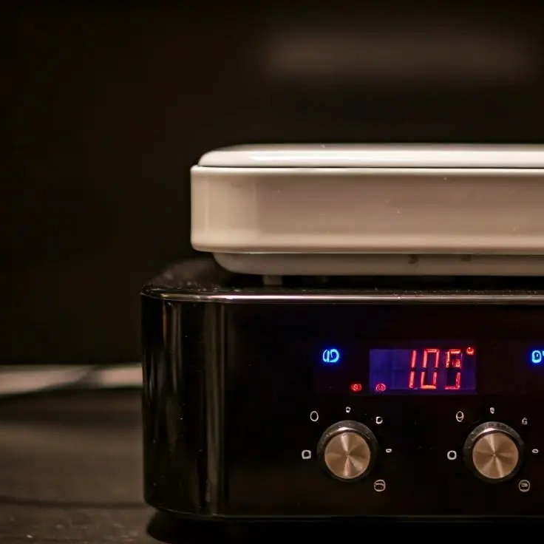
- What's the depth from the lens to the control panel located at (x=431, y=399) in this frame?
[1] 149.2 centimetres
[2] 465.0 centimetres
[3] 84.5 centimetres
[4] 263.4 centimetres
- 3
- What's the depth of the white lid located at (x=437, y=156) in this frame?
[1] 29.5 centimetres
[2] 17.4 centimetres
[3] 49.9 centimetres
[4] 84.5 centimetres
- 4
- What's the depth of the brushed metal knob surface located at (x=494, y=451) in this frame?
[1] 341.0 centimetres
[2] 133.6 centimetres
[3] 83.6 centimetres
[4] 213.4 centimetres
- 3
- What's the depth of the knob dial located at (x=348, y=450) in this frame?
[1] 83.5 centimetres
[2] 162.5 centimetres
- 1
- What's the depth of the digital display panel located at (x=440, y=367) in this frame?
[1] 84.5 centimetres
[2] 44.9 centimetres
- 1
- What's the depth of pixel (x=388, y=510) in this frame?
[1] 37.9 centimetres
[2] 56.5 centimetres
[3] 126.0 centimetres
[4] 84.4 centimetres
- 4
